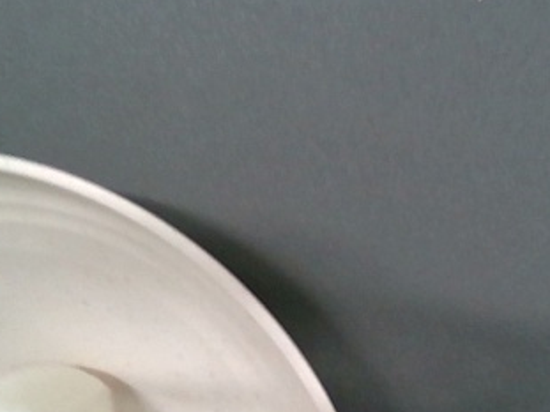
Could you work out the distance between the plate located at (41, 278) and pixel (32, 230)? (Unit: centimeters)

Looks like 1.4 centimeters.

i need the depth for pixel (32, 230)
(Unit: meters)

0.178 meters from the camera.

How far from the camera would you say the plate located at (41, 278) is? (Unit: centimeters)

Estimated at 18.4 centimeters.

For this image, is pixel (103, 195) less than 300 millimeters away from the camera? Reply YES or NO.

YES.

